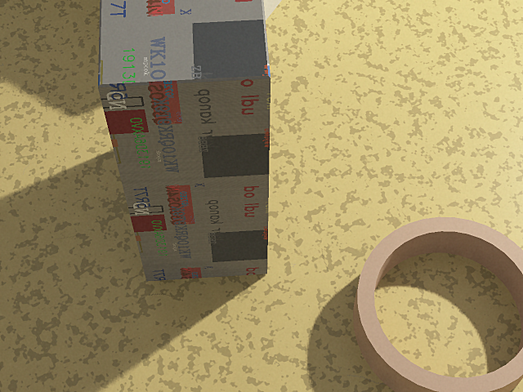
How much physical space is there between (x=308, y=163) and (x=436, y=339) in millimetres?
119

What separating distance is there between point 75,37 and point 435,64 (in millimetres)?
214

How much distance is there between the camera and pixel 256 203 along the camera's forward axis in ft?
1.358

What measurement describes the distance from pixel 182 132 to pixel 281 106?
0.178 metres

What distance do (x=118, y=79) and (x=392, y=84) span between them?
0.243 metres

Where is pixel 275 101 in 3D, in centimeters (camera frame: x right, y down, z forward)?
(0.8, -5.4, 53.4)

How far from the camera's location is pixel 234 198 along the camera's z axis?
0.408 metres

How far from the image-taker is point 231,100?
345mm

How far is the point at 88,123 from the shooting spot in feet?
1.725

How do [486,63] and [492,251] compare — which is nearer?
[492,251]

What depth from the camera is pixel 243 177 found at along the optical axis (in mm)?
394

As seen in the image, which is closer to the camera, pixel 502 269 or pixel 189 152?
pixel 189 152

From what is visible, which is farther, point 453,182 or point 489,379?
point 453,182

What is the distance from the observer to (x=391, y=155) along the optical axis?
515 mm

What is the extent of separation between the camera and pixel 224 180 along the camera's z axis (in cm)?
39.5

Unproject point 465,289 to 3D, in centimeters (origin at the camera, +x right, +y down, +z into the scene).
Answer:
(10.4, 4.8, 47.5)

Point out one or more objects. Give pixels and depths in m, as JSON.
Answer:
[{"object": "box", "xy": [190, 131], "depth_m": 0.361}]

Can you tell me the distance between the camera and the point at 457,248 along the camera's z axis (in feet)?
1.572
